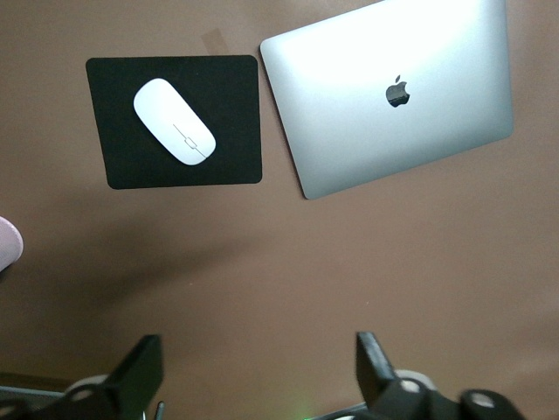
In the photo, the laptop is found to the right of the gripper.
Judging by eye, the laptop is 0.430 m from the camera.
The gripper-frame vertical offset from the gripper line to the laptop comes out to 0.200 m up.
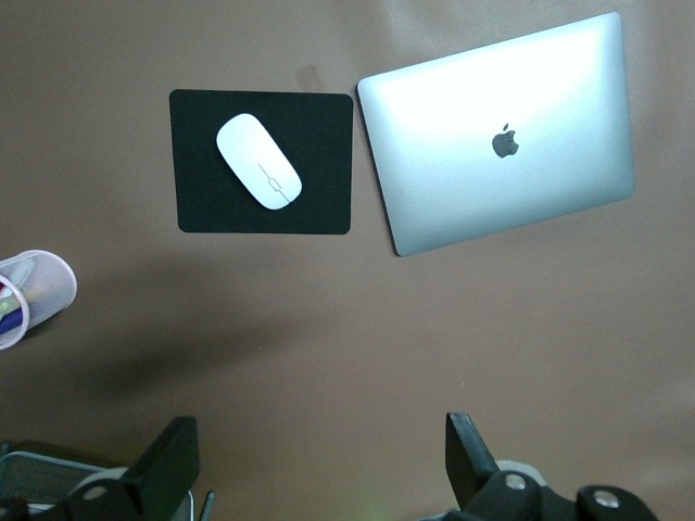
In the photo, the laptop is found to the right of the gripper.
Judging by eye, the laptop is 0.487 m from the camera.
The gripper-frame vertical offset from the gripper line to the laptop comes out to 0.183 m up.
